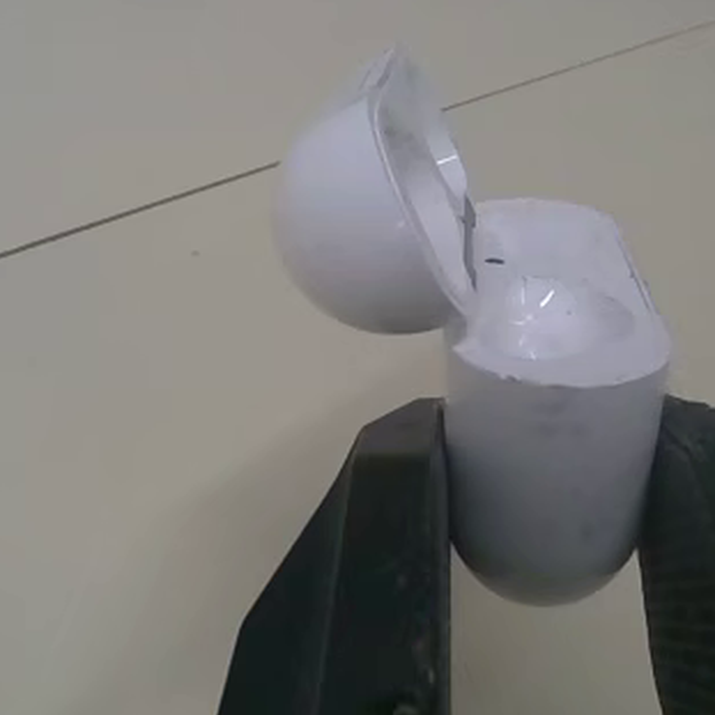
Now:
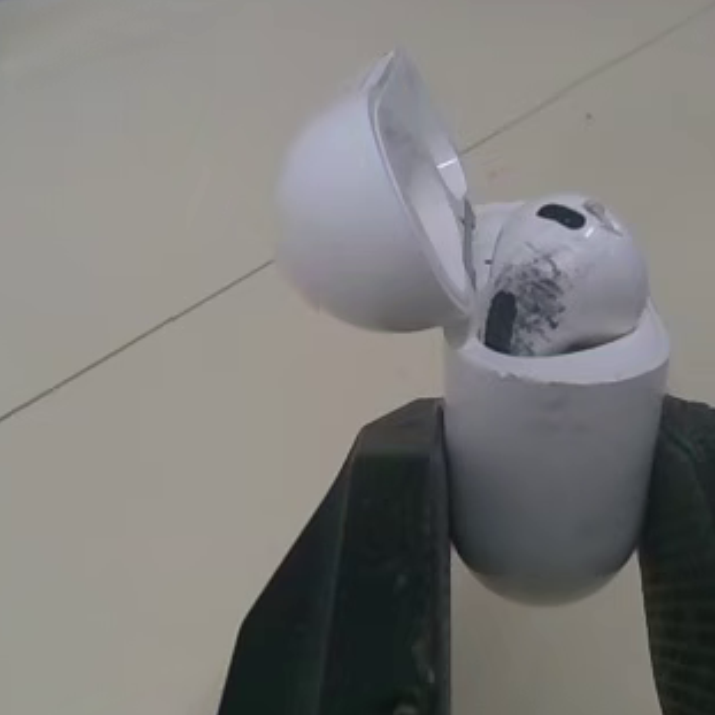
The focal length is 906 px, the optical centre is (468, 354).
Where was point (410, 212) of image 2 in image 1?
moved
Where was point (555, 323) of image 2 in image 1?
moved
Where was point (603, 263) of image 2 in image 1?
moved
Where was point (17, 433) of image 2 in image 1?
hidden
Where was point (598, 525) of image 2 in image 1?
on the gripper
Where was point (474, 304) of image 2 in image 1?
moved
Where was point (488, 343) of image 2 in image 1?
moved
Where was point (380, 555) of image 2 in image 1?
on the gripper
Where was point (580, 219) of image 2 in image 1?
moved
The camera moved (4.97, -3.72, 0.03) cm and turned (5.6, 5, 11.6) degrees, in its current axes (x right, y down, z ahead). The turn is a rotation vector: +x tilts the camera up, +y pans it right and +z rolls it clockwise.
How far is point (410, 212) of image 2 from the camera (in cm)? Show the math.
Same point in image 1: it moved, so can't triangulate
Estimated depth ≈ 7.1 cm
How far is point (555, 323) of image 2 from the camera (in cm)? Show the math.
Same point in image 1: it moved, so can't triangulate
Estimated depth ≈ 7.4 cm
